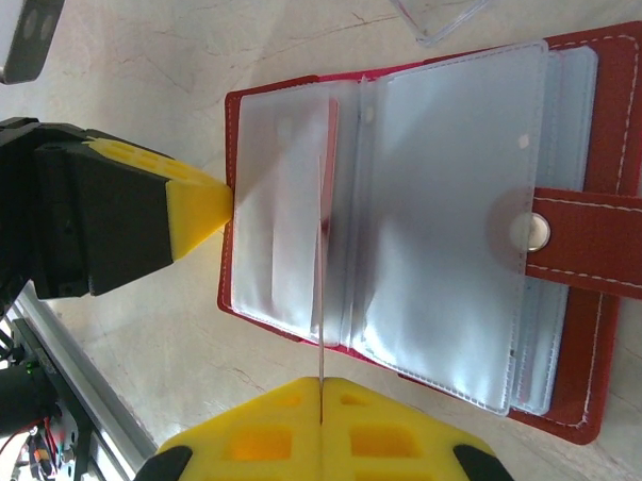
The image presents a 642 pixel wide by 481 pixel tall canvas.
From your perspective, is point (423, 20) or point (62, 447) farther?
point (62, 447)

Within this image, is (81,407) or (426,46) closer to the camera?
(426,46)

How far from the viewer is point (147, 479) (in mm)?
57

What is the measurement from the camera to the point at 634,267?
94 mm

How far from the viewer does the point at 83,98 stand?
0.319 m

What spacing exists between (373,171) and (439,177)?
0.078 feet

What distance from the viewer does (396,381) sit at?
148 mm

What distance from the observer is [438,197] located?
0.123 metres

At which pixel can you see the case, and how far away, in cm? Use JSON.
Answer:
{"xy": [442, 13], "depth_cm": 13.2}

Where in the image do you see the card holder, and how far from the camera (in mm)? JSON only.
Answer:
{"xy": [607, 337], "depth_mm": 105}

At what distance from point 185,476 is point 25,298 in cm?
48.9

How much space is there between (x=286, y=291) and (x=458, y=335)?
0.070 metres

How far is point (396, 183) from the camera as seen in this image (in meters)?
0.133

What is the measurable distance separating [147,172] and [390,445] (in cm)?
13.1

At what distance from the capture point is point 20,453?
416 mm

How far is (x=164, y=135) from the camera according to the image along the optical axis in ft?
0.796

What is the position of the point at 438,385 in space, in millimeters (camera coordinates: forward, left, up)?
(125, -35, -43)

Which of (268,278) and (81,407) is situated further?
(81,407)

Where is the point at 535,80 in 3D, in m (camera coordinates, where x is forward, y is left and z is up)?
(0.104, -0.053, 0.040)
